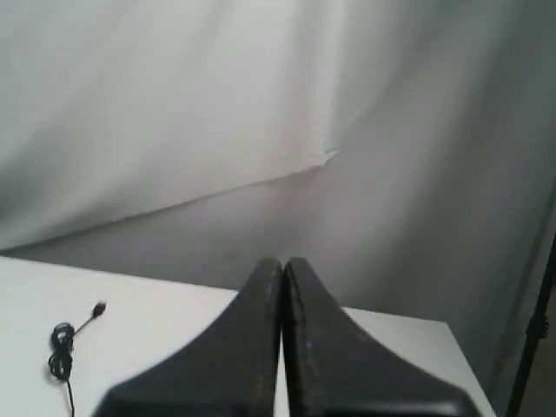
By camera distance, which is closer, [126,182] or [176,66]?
[176,66]

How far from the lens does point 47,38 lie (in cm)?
87.1

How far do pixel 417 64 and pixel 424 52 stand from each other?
0.081ft

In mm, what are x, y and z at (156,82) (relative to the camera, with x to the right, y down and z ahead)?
(-255, -232, 910)

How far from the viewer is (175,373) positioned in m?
0.061

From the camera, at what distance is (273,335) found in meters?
0.076

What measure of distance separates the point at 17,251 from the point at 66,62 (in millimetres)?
490

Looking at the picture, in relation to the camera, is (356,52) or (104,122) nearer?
(356,52)

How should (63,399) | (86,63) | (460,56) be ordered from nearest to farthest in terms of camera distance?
(63,399) < (460,56) < (86,63)

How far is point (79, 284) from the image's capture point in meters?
0.752

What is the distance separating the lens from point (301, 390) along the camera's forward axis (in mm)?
57

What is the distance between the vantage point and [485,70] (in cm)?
81.2

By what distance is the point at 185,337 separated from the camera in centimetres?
64.9

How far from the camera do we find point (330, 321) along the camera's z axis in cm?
8.1

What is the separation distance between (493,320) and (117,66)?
3.148ft

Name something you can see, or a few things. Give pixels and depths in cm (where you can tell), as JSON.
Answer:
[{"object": "coiled cable", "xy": [62, 352]}, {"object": "dark stand pole", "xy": [532, 348], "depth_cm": 83.0}]

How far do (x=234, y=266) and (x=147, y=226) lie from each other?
0.749ft

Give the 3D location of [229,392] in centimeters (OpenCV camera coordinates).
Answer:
(-0.6, 2.5, 5.4)
